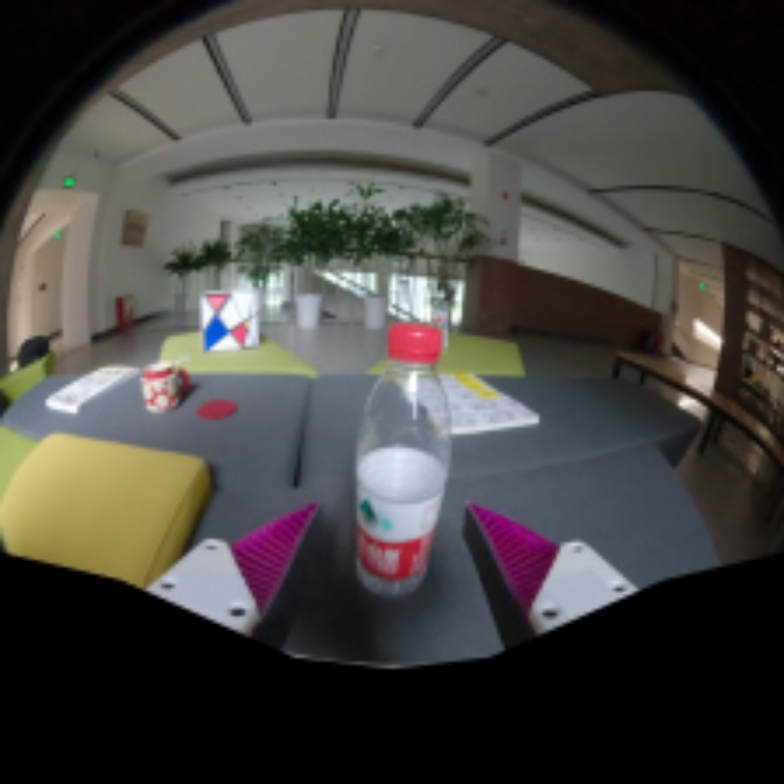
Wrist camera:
Planning a pinch grasp: is the bottle at <404, 446> narrower than the 10 cm finger gap?
Answer: yep
Distance of the bottle at <404, 446> relative to the small red-and-white cup at <166, 386>? Reply in plain English.
Answer: Best guess: 58 cm.
Which is the more distant of the small red-and-white cup at <166, 386> and the bottle at <404, 446>? Reply in plain English.
Answer: The small red-and-white cup is farther.
